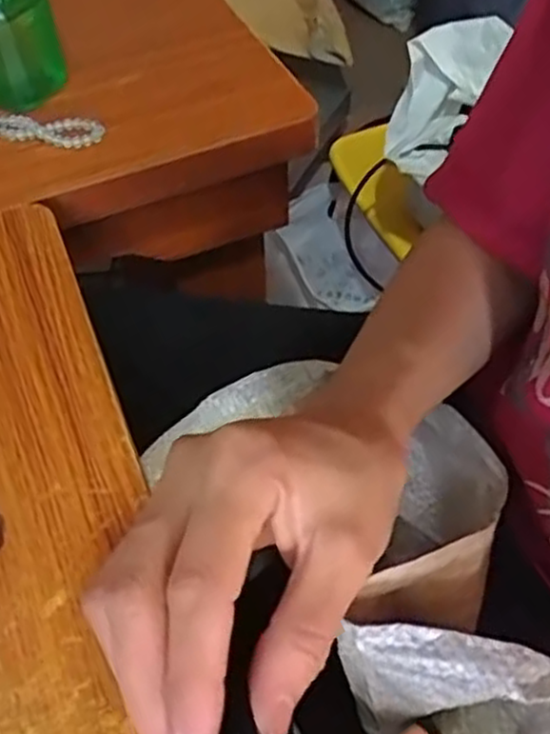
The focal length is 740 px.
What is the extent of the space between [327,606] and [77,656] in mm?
132

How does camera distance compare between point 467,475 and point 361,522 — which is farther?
point 467,475

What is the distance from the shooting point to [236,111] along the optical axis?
1.678 feet

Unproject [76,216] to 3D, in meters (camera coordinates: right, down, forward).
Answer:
(-0.133, -0.100, 0.483)

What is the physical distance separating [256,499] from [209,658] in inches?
1.64

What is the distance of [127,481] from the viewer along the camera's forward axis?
1.133 feet

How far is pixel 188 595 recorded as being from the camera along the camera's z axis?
20.0 centimetres

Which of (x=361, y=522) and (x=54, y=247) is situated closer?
(x=361, y=522)

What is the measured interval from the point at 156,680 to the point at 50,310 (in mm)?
247

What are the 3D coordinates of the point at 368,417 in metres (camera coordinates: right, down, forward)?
(0.032, 0.017, 0.261)

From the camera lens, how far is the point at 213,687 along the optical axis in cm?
19.5

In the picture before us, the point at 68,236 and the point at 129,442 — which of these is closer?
the point at 129,442

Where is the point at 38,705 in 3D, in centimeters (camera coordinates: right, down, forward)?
(-8.9, 12.6, 29.3)

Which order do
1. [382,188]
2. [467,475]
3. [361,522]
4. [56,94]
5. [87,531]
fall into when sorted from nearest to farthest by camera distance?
[361,522] → [87,531] → [467,475] → [56,94] → [382,188]

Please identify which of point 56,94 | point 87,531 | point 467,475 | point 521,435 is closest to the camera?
point 87,531

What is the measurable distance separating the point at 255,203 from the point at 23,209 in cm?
18.4

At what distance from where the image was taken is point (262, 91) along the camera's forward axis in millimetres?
521

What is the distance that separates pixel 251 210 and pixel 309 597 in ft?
1.30

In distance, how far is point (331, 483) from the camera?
0.750ft

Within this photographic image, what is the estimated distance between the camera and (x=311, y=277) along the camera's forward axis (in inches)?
42.24

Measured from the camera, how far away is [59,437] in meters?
0.36

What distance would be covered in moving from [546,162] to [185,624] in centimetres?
21.1

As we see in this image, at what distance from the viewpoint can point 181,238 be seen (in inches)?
22.19
